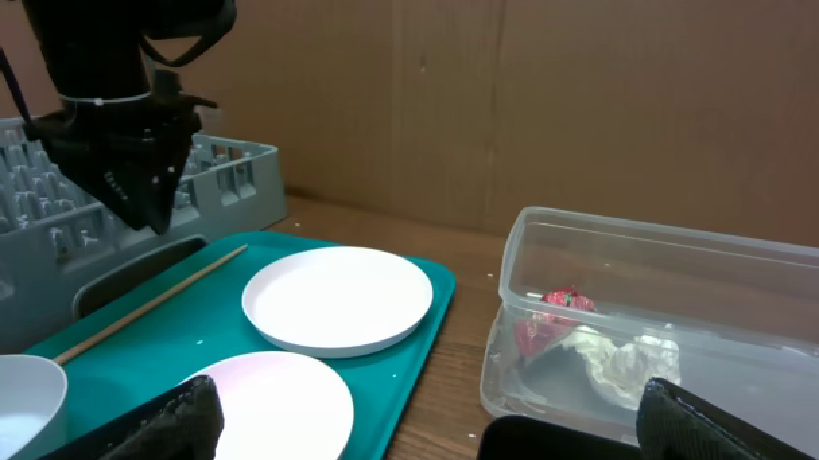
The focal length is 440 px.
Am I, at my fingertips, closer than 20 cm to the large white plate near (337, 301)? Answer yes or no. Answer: no
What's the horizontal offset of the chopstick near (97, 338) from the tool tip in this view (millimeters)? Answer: 291 mm to the left
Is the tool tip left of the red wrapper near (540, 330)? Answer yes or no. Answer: yes
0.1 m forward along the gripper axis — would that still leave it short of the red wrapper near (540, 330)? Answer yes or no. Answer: yes
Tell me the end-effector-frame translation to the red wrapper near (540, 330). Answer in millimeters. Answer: 77 mm to the right / 111 mm down / 178 mm forward
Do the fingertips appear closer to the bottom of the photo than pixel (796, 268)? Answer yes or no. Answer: yes
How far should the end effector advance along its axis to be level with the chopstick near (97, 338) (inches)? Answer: approximately 9.3 in
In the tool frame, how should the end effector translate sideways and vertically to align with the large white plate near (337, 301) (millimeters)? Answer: 94 mm to the left / 171 mm down
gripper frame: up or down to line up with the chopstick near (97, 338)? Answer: down
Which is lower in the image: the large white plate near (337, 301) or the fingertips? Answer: the fingertips
